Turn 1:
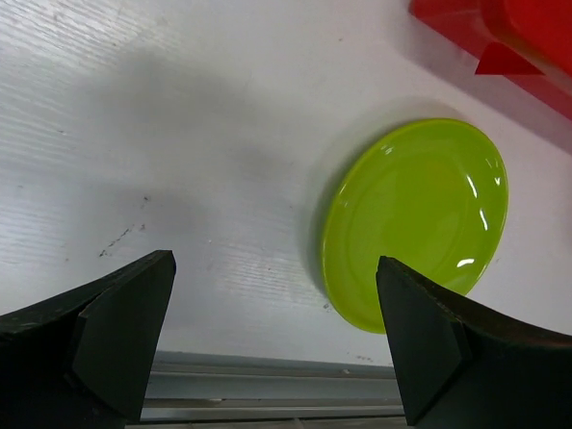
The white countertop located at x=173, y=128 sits 18.5 cm from the camera.
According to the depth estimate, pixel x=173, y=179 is 19.3 cm from the camera.
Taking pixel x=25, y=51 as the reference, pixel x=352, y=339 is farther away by 12.5 cm.
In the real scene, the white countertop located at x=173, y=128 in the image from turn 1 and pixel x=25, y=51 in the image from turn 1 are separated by 6.5 cm, point to point.
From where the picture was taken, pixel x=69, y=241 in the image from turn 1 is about 18.4 cm away.
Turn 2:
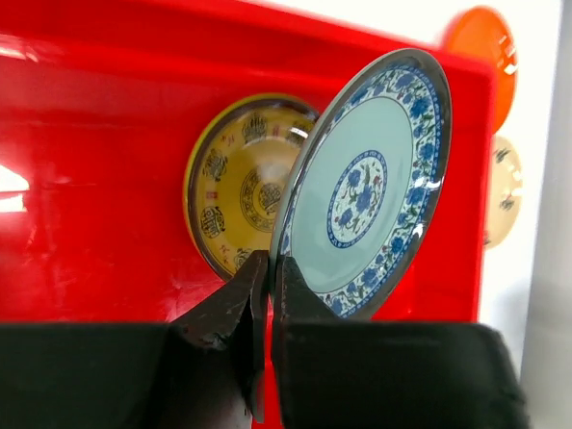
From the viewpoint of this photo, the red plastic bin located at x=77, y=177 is 23.6 cm away.
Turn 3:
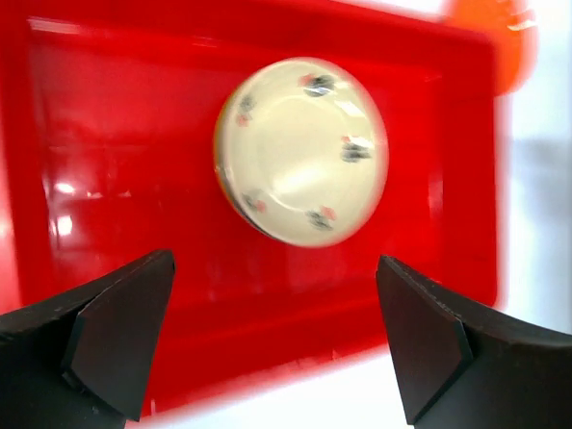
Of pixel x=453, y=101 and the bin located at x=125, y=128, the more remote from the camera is pixel x=453, y=101.
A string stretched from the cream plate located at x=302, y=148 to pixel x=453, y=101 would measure 20.4 cm.
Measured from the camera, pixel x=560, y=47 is 56.4 cm away.
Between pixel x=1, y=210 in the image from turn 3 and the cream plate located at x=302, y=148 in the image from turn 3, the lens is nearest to pixel x=1, y=210 in the image from turn 3.
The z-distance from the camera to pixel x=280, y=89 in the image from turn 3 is 31.4 cm.
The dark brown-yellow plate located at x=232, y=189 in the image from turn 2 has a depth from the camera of 27.4 cm.
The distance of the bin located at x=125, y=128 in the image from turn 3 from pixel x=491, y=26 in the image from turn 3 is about 44.9 cm.
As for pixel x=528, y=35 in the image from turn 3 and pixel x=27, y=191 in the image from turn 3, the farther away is pixel x=528, y=35 in the image from turn 3.
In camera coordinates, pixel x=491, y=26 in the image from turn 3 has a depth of 46.6 cm.
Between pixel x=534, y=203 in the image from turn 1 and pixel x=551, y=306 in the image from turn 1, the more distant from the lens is pixel x=551, y=306 in the image from turn 1.
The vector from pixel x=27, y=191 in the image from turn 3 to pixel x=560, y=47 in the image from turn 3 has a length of 70.4 cm.
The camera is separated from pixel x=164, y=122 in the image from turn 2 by 26.1 cm.
